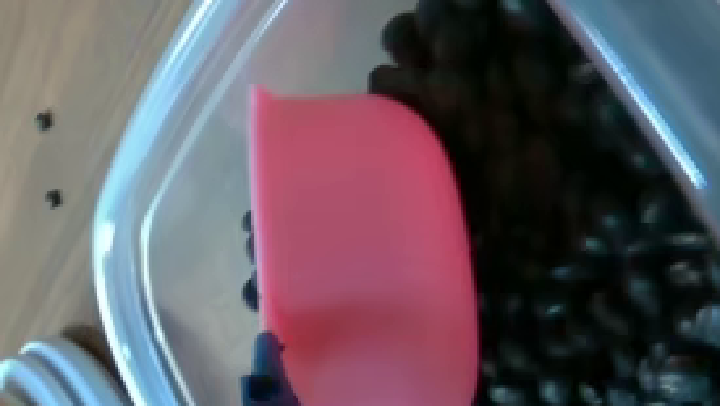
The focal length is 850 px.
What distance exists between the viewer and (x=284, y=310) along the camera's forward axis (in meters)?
0.129

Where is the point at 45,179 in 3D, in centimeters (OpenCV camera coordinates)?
(-15.7, -1.2, 40.5)

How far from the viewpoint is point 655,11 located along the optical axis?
0.095 metres

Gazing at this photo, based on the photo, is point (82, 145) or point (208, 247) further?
point (82, 145)

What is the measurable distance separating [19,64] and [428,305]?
0.323 m

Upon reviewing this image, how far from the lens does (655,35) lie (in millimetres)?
94

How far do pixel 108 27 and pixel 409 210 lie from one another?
22.1 cm

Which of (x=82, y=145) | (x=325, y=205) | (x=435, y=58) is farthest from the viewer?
(x=82, y=145)

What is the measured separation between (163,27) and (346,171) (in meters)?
0.177

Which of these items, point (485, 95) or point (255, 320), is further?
point (255, 320)

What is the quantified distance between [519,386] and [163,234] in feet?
0.288

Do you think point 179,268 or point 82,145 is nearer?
point 179,268

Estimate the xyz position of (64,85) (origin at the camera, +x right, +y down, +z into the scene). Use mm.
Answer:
(-131, -53, 362)

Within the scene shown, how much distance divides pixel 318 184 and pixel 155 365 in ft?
0.306

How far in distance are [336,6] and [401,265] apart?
47mm

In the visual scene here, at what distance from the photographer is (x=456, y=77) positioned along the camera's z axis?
155 millimetres

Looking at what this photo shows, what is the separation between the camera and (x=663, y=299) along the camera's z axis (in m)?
0.149

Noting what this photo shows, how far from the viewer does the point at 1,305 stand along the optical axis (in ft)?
1.694

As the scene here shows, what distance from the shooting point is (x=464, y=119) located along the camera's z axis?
157 millimetres

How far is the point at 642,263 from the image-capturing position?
0.149 m

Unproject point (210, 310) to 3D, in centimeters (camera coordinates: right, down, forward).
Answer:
(-3.9, 2.8, 21.9)

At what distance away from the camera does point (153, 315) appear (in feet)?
0.683

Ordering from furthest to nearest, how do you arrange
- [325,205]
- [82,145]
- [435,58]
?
1. [82,145]
2. [435,58]
3. [325,205]
